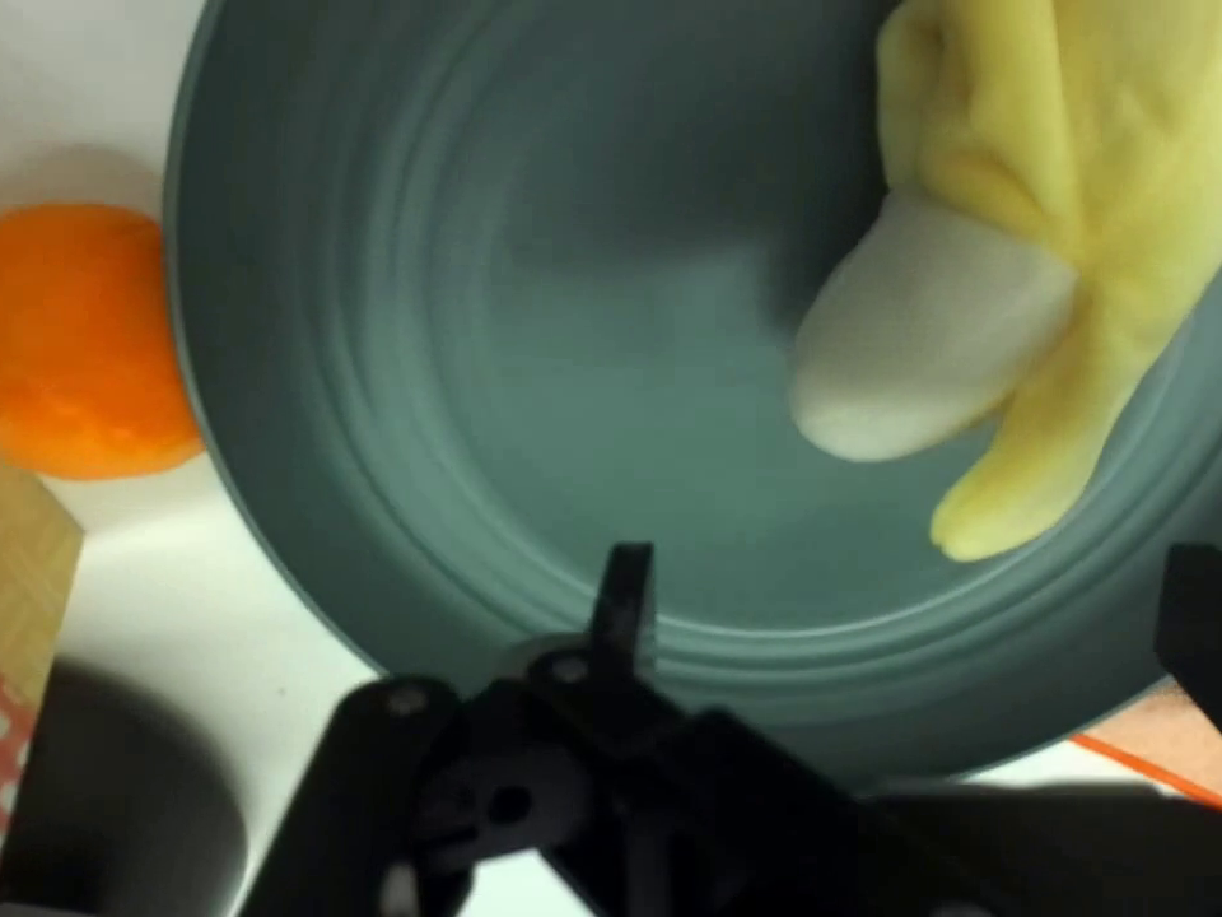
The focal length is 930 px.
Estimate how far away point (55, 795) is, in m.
0.238
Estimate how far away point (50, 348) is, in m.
0.168
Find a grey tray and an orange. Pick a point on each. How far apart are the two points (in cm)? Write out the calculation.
Grey tray: pixel (615, 420), depth ≈ 22.6 cm
Orange: pixel (52, 338), depth ≈ 16.8 cm
Gap in the image plane ≈ 9.5 cm
Depth gap = 22.6 - 16.8 = 5.8 cm
Distance = sqrt(gap in the image plane^2 + depth gap^2) = sqrt(9.5^2 + 5.8^2) = 11.1 cm
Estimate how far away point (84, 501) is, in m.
0.231
